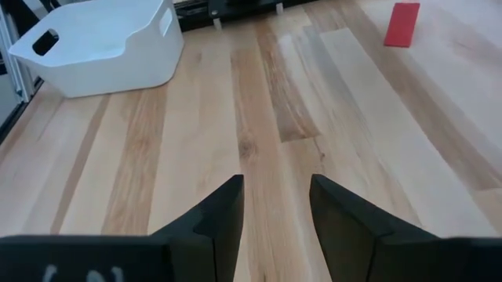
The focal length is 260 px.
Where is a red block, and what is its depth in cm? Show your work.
Position in the image: (405, 12)
Edge pixels: (390, 21), (413, 27)
Apparent size = √((413 − 390)² + (27 − 21)²) = 24 px
Actual size ≈ 2.9 cm
Distance = focal length × actual size / apparent size = 260 × 2.9 / 24 = 31.4 cm
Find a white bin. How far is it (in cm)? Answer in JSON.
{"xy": [140, 45], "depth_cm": 30.9}
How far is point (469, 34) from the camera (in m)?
0.310
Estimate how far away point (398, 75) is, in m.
0.287
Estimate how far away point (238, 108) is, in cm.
30.0
